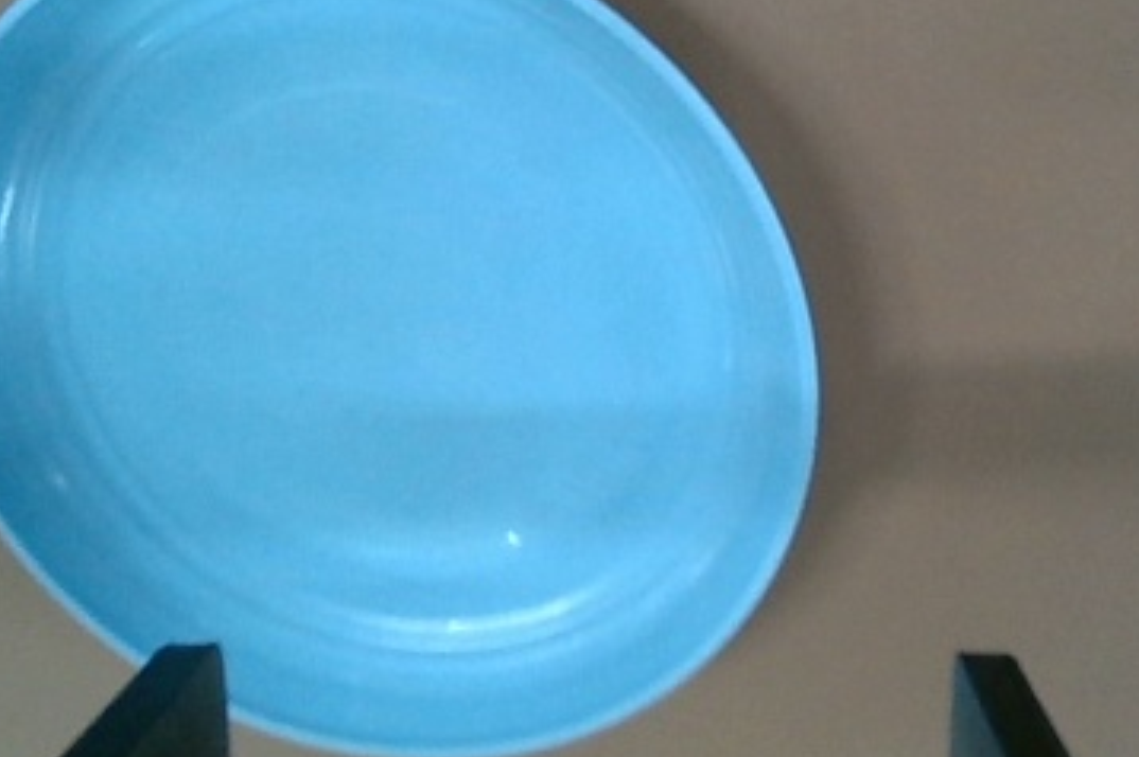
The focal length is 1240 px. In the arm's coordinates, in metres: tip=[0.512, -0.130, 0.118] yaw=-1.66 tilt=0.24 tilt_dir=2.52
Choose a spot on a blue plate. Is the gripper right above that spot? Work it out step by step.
Blue plate: at (361, 310)
Going straight down, the gripper lands at: (688, 354)
Gap right in the picture ≈ -0.075 m
Gap up in the picture ≈ 0.005 m
Picture right, in the arm's axes = (cos(yaw), sin(yaw)) = (cos(-1.66), sin(-1.66)) = (-0.089, -0.996)
Picture up, in the arm's axes = (-sin(yaw), cos(yaw)) = (0.996, -0.089)
Move = gap right × picture right + gap up × picture up = -0.075 × (-0.089, -0.996) + 0.005 × (0.996, -0.089) = (0.012, 0.074) m
Target = tip + move = (0.512, -0.130) + (0.012, 0.074) = (0.524, -0.056) m
Distance to move = √(0.012² + 0.074²) = 0.075 m
Lined up (within 0.02 m)? 0.075 ≥ 0.02, so no
